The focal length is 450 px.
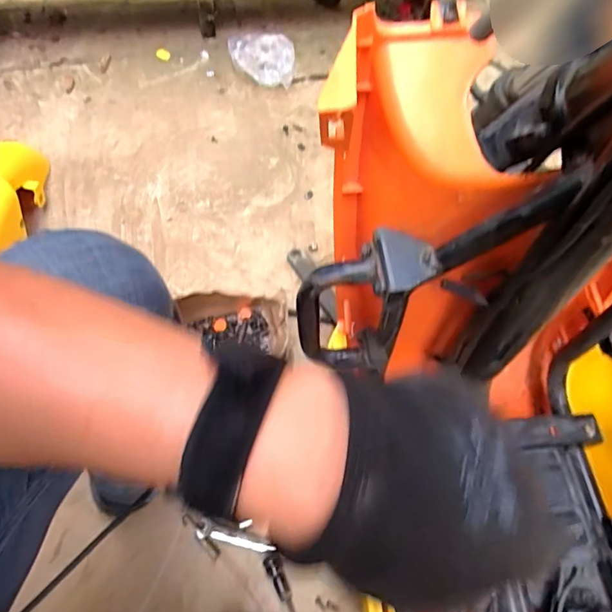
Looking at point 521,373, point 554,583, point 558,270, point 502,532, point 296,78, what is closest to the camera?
point 502,532

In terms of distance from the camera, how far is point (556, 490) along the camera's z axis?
1.535 feet

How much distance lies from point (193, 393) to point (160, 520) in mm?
553

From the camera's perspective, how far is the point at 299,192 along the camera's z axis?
85.8 cm

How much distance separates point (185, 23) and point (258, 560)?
1.07 m

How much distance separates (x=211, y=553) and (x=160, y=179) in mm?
624

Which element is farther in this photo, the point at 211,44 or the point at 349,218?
the point at 211,44

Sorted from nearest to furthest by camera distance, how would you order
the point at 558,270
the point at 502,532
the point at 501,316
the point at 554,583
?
1. the point at 502,532
2. the point at 558,270
3. the point at 501,316
4. the point at 554,583

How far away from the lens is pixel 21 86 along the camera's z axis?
2.959ft

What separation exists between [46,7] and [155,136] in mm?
433

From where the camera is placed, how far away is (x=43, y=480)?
0.893 ft

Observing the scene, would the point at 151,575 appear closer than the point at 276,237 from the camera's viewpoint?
Yes

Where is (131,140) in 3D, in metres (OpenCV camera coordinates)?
(-0.350, -0.331, 0.856)

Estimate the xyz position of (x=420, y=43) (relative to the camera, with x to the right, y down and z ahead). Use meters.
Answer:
(0.072, -0.166, 0.275)

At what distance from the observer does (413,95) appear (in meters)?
0.29

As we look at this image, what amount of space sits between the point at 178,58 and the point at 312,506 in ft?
3.49

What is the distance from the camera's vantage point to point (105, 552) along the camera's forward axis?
60.3cm

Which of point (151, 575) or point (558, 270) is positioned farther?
point (151, 575)

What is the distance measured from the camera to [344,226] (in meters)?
0.38

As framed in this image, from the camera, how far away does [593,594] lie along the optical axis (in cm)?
46.1

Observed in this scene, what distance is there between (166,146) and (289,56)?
35.0cm

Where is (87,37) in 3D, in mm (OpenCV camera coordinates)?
(-514, -634, 982)

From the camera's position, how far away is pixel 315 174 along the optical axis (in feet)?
2.89
